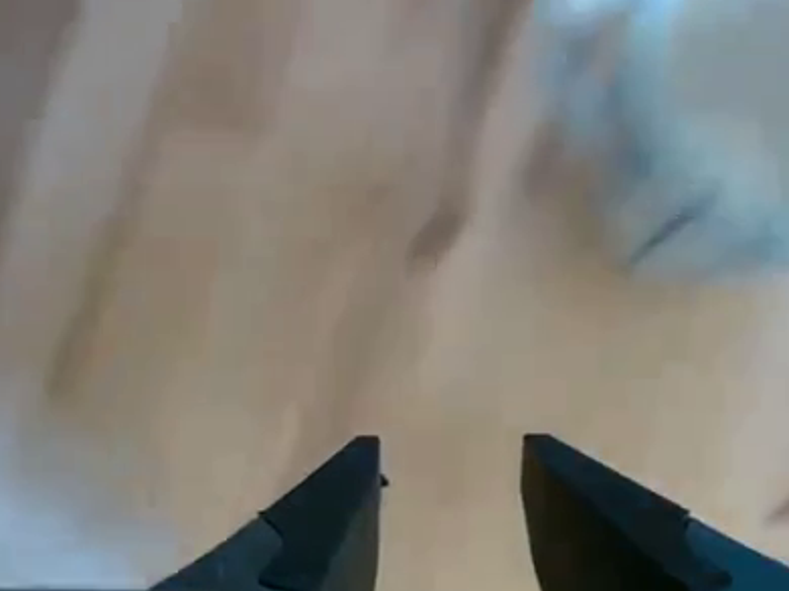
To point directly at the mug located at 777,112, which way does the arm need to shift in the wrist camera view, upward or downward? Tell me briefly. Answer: Move the hand up.
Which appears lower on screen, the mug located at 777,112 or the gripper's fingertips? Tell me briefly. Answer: The gripper's fingertips are lower in the image.
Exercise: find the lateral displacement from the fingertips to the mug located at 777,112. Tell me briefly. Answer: About 14.0cm right.
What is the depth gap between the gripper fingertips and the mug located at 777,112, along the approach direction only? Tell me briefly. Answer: 16.6cm along the approach axis.
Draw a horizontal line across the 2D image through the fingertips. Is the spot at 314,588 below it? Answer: Yes.
